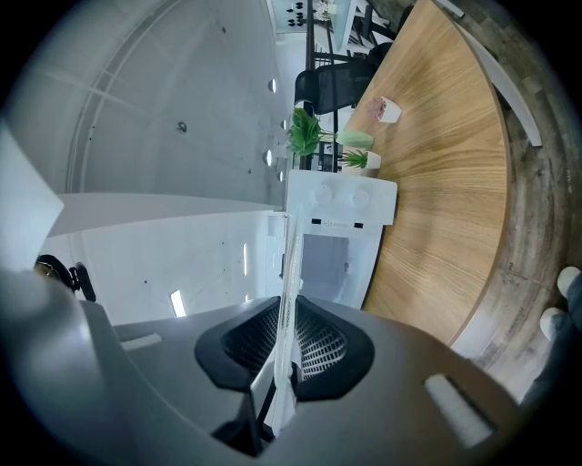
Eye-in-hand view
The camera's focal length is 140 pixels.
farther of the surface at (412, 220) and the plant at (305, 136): The plant at (305, 136)
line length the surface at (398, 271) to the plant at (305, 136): 41 cm
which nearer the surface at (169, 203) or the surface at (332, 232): The surface at (332, 232)
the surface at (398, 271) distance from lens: 25 cm
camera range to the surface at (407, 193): 23 cm
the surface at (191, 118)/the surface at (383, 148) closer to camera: The surface at (383, 148)
